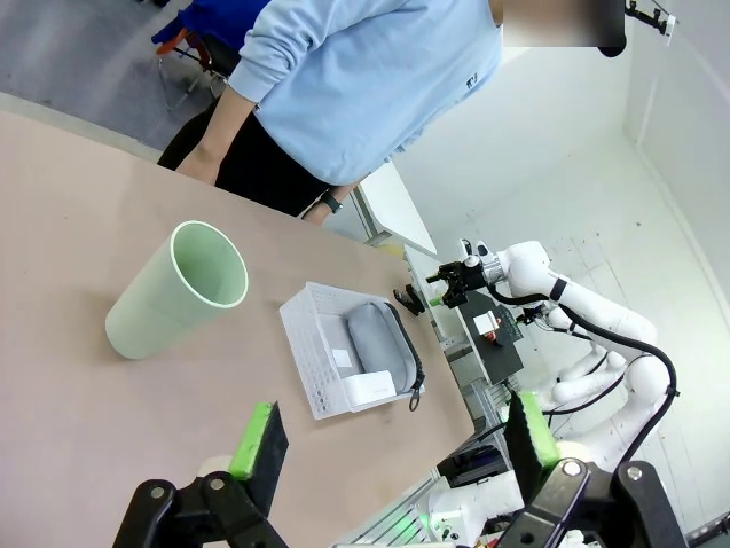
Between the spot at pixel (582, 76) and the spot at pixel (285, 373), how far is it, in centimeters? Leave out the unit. 270.6
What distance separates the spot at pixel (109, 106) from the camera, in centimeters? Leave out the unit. 171.1
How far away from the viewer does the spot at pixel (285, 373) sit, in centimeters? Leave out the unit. 60.7
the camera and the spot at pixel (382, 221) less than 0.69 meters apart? no
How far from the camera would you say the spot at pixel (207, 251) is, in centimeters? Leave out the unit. 39.0
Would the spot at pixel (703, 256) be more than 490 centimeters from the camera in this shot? no
